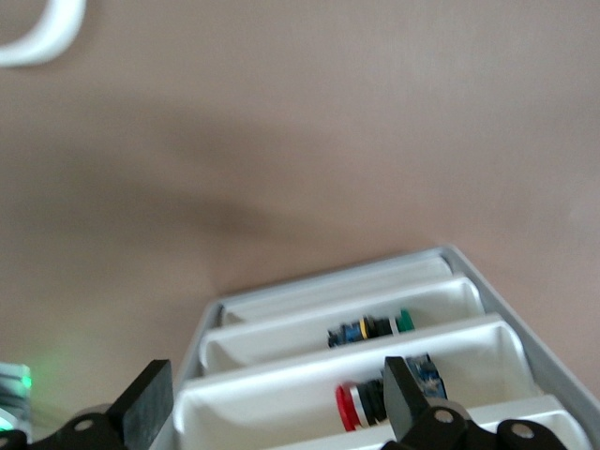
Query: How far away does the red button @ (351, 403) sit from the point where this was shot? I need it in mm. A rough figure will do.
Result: It's roughly 262 millimeters from the lens.
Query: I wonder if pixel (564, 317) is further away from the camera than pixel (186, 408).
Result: yep
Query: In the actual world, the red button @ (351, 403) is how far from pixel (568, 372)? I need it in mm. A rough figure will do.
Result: Just about 138 millimeters.
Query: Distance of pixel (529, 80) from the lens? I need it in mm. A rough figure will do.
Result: 331 millimeters from the camera.
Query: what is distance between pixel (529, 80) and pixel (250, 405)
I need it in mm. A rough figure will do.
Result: Around 374 millimeters, point to point.
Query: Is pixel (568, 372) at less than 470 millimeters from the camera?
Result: yep
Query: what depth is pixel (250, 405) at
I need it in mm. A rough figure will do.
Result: Around 282 millimeters.
